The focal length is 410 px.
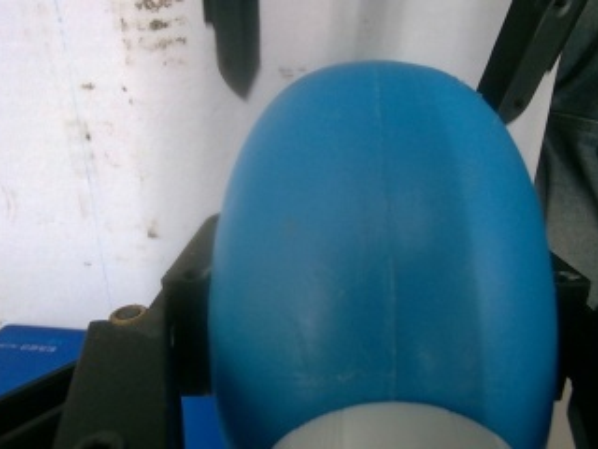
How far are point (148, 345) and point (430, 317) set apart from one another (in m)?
0.045

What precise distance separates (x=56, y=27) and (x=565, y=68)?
1.291 ft

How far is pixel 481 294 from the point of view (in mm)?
60

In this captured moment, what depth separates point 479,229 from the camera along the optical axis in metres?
0.063

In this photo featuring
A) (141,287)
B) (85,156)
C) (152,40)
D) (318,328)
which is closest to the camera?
(318,328)

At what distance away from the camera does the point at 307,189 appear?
0.224 ft

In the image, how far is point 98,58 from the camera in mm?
255

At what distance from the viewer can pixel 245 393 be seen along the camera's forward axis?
0.214 feet

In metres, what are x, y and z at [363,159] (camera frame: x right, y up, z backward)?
(0.011, 0.011, -0.067)

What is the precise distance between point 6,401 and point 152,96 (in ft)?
0.740

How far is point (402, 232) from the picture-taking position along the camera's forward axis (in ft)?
0.207

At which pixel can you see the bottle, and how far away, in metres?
[376,253], 0.063 metres

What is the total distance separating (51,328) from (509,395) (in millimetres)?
352

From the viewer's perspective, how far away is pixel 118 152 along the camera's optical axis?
0.898 ft

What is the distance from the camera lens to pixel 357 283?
62 millimetres

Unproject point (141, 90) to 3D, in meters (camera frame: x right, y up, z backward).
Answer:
(-0.099, 0.084, -0.259)

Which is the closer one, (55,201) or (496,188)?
(496,188)

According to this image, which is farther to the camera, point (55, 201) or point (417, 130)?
point (55, 201)
